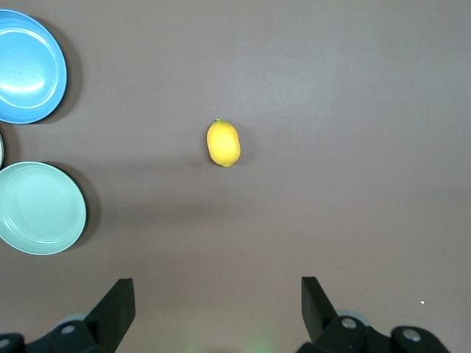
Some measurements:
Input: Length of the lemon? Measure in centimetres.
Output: Approximately 9.2 cm
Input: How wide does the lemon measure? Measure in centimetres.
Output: Approximately 6.1 cm
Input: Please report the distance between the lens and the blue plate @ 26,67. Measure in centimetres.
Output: Approximately 53.3 cm
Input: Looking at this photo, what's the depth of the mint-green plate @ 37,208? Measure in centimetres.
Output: Approximately 58.6 cm
